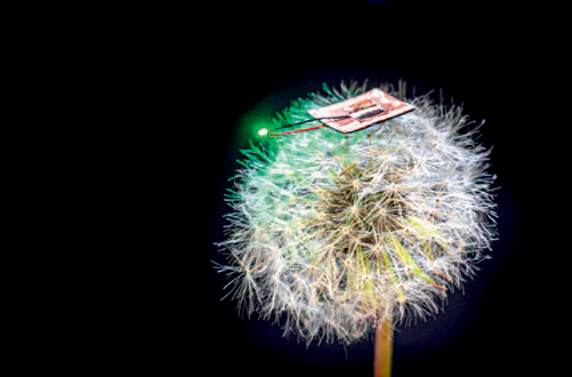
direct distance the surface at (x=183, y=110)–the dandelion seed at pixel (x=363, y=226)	40 millimetres.
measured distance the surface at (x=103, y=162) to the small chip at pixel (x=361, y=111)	44 millimetres.
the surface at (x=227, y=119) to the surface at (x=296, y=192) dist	26 millimetres.
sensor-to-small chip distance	98 millimetres.
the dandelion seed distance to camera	92 millimetres.
